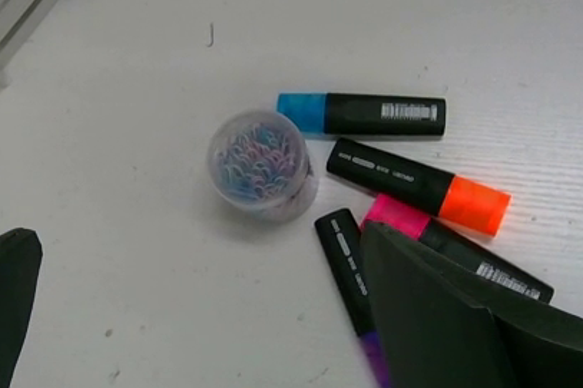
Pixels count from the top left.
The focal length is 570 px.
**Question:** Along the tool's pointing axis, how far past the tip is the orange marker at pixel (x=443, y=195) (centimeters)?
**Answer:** 11.4 centimeters

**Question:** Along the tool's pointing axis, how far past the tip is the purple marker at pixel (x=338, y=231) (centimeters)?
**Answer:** 10.7 centimeters

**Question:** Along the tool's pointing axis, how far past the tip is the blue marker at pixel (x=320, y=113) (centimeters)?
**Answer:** 17.7 centimeters

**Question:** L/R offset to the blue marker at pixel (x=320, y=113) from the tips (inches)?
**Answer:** Right: 2.8 inches

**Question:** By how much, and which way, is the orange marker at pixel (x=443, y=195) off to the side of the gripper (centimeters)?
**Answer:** Right: 13.5 centimeters

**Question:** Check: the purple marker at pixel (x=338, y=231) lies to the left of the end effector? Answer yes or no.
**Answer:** No

